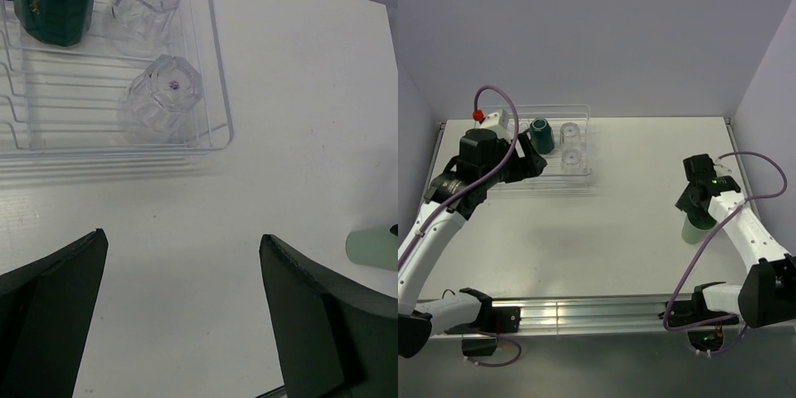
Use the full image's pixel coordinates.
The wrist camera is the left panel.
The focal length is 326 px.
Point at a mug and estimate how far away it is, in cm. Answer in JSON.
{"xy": [51, 19], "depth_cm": 34.6}
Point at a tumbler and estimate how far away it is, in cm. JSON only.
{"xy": [162, 86], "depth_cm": 34.5}
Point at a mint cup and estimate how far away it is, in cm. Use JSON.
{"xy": [383, 251], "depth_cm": 51.1}
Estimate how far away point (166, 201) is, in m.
0.449
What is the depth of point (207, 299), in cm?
45.8
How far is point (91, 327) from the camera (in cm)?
39.0
